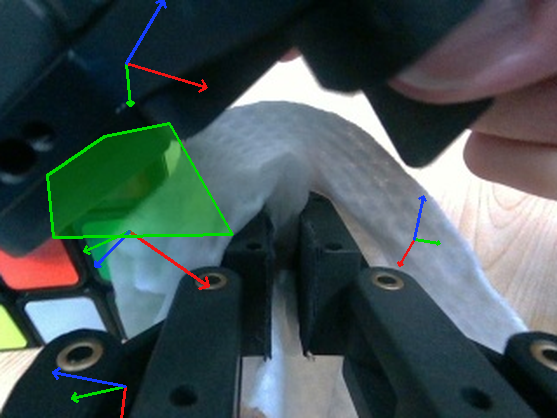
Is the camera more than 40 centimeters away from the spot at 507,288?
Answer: nope
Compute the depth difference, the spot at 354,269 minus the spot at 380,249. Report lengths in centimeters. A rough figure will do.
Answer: -3 centimeters
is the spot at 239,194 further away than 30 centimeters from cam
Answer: nope
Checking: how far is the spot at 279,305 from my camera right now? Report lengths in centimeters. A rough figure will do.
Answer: 11 centimeters
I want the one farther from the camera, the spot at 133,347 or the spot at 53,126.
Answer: the spot at 133,347
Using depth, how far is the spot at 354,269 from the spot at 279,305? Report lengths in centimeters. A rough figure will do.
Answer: 3 centimeters
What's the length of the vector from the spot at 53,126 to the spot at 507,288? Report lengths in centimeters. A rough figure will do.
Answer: 19 centimeters
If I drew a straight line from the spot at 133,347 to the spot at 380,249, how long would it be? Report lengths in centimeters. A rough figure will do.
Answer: 8 centimeters
